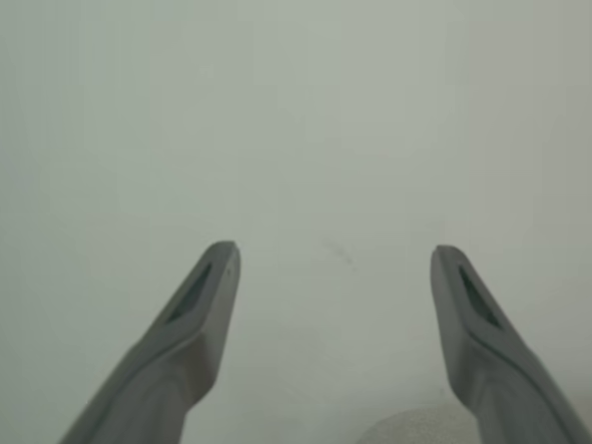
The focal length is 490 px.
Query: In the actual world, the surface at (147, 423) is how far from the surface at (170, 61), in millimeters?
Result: Close to 474 millimeters.
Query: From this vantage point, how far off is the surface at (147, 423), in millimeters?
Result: Close to 72 millimeters.
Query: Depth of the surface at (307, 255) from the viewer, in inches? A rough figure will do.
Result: It's 21 inches away.
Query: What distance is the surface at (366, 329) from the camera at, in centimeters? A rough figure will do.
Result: 56 centimeters or so.
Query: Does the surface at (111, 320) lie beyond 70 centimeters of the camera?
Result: No
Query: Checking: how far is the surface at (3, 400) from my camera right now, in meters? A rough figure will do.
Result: Maybe 0.60 meters.
